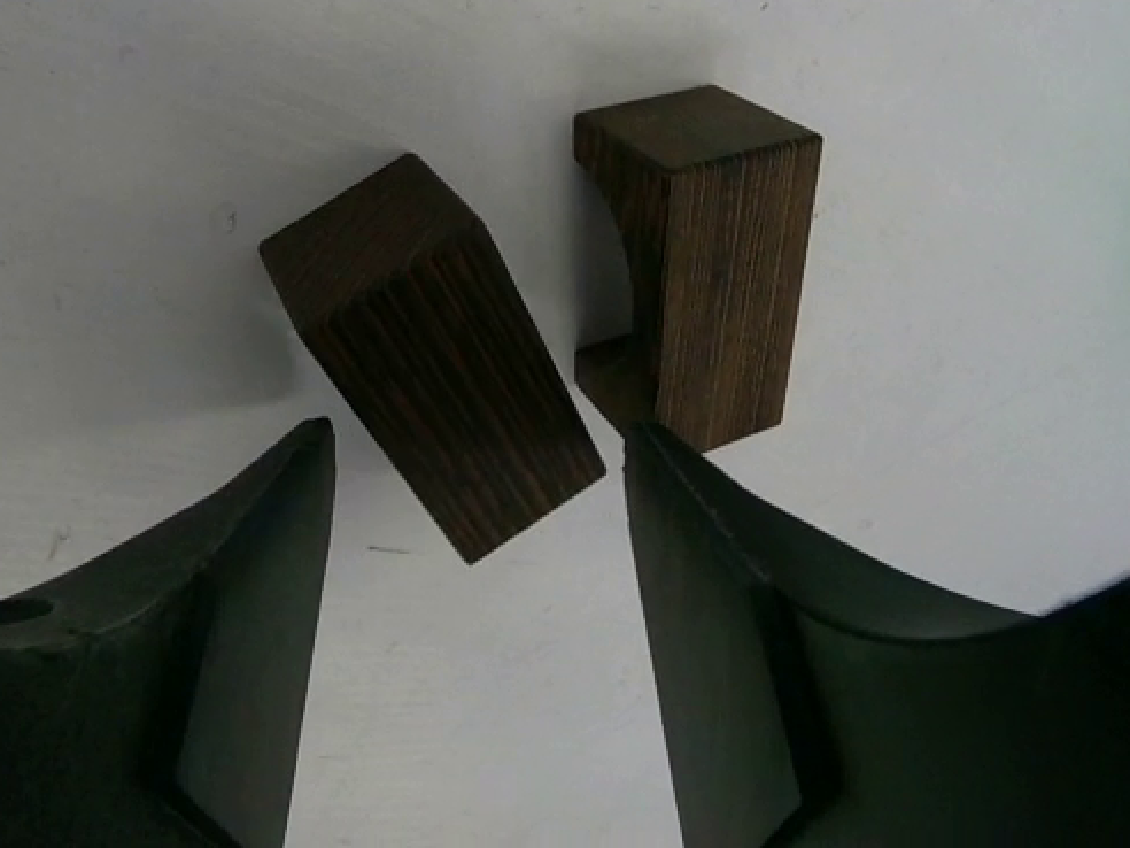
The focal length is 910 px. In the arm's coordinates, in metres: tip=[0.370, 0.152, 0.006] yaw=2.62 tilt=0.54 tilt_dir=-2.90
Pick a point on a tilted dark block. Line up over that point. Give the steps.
Tilted dark block: at (437, 352)
Spot straight below the gripper: (489, 419)
Error right in the image ≈ -0.012 m
Error up in the image ≈ 0.021 m
Image right, in the arm's axes = (cos(yaw), sin(yaw)) = (cos(2.62), sin(2.62)) = (-0.867, 0.498)
Image up, in the arm's axes = (-sin(yaw), cos(yaw)) = (-0.498, -0.867)
Move = error right × image right + error up × image up = -0.012 × (-0.867, 0.498) + 0.021 × (-0.498, -0.867) = (0.000, -0.024) m
Goal = tip + move = (0.370, 0.152) + (0.000, -0.024) = (0.370, 0.128) m
Distance to move = √(0.000² + (-0.024)²) = 0.024 m
Already lined up (within 0.02 m)? 0.024 ≥ 0.02, so no
